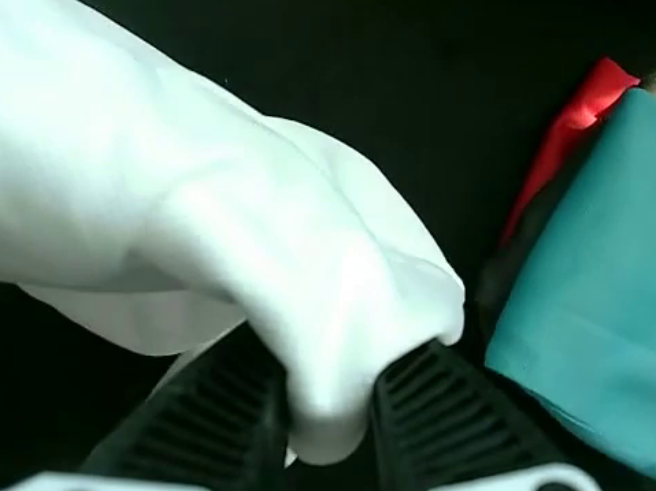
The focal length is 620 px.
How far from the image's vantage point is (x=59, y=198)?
10.6 cm

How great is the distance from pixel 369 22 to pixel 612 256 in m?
0.156

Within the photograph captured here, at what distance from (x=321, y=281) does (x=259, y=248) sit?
12 mm

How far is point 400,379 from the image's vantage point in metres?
0.105

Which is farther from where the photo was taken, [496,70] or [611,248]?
[496,70]

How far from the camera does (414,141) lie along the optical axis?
0.977 ft

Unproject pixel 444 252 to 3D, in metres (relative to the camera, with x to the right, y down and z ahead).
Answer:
(0.056, 0.003, 0.298)

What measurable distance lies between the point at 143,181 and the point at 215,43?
0.199 metres

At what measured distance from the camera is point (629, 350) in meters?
0.241

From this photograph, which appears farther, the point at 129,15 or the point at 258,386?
the point at 129,15

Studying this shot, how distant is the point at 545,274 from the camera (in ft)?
0.803

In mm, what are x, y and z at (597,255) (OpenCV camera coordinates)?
(107, 4, 244)

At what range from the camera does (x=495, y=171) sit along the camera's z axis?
0.304 meters

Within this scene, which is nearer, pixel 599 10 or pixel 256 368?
pixel 256 368

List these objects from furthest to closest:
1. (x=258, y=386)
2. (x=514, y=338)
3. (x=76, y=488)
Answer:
1. (x=514, y=338)
2. (x=258, y=386)
3. (x=76, y=488)

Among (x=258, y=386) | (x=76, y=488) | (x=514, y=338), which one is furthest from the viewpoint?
(x=514, y=338)

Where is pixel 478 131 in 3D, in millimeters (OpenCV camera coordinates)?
(75, -56, 304)

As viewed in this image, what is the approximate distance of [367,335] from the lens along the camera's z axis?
0.108 meters

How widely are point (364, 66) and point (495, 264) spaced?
113 millimetres

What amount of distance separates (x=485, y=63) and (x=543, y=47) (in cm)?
3.4

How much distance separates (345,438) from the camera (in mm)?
111

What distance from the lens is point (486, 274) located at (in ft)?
0.887

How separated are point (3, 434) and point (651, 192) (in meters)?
0.281
